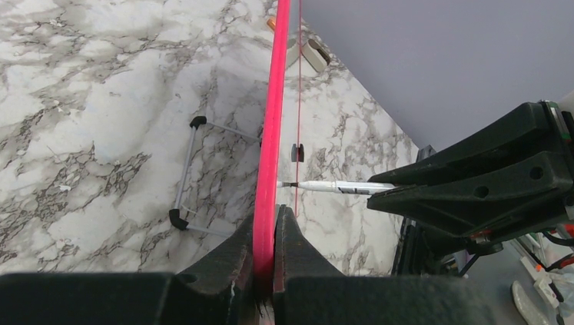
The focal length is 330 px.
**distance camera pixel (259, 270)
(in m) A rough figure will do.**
Approximately 0.08 m.

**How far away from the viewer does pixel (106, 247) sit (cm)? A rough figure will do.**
Approximately 30 cm.

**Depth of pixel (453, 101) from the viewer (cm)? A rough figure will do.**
Approximately 78 cm.

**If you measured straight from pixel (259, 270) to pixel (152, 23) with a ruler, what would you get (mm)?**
Approximately 483 mm.

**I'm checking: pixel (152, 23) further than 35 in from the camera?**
No.

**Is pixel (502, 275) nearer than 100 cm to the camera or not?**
Yes.

